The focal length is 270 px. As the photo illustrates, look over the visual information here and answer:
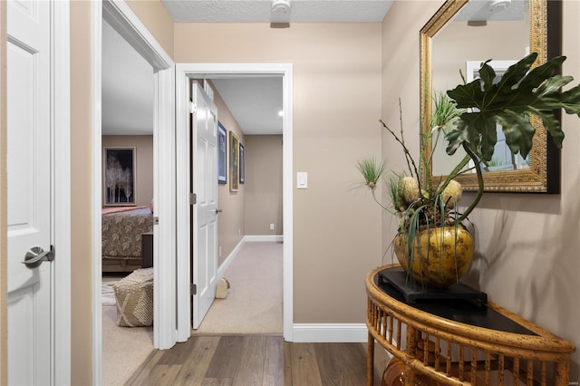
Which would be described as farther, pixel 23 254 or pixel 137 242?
pixel 137 242

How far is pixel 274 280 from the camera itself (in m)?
3.42

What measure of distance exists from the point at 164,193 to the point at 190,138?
499 millimetres

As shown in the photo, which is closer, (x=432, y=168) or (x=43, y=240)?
(x=43, y=240)

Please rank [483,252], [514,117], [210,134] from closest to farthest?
[514,117], [483,252], [210,134]

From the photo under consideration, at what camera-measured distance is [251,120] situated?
16.0ft

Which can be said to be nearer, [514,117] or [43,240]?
[514,117]

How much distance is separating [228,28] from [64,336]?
211 centimetres

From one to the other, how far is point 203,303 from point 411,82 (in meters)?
2.32

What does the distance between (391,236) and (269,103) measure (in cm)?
289

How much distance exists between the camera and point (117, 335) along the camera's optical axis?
6.93 feet

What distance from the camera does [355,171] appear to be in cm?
208

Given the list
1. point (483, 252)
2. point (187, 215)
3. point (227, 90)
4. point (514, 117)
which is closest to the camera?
point (514, 117)

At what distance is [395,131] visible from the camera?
182 cm

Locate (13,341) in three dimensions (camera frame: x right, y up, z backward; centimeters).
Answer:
(-90, -48, -88)

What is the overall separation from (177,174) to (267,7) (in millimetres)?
1360

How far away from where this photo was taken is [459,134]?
0.68 meters

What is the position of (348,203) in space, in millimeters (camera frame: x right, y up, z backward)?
(451, -80, -2082)

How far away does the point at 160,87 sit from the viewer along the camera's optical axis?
6.43ft

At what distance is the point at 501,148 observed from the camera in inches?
38.0

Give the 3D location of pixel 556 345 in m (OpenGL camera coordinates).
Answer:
(0.67, -0.38, -0.68)

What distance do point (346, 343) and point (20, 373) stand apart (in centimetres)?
184

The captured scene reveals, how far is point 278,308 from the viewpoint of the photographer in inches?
102
